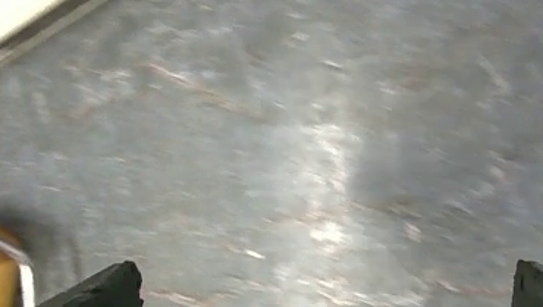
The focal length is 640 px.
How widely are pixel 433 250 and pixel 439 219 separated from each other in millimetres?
11

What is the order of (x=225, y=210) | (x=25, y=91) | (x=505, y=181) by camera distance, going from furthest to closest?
(x=25, y=91) → (x=225, y=210) → (x=505, y=181)

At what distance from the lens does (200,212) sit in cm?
23.9

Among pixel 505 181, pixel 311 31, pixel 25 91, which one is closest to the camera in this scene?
pixel 505 181

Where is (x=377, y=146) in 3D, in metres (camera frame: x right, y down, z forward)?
(0.035, -0.002, 0.206)

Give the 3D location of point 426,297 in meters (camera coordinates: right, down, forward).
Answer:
(0.052, 0.048, 0.205)

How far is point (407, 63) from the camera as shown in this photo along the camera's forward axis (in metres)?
0.199

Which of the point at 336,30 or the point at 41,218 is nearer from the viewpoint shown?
the point at 336,30

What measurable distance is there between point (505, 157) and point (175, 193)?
0.121 metres

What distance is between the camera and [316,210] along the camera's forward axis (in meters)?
0.218

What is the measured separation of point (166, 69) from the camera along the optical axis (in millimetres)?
236

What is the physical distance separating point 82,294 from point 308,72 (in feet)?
0.384

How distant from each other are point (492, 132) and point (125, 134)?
136mm

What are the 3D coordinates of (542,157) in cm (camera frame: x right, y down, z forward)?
(8.1, 0.1, 18.4)

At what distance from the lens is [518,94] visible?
0.607ft

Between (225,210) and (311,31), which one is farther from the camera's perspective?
(225,210)

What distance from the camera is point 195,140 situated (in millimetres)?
235

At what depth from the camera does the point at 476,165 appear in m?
0.193

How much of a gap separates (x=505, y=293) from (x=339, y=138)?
73 mm

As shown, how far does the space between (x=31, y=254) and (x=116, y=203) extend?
5.4cm

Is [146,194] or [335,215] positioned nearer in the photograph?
[335,215]

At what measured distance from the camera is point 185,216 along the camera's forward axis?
242mm

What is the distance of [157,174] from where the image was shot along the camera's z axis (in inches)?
9.63
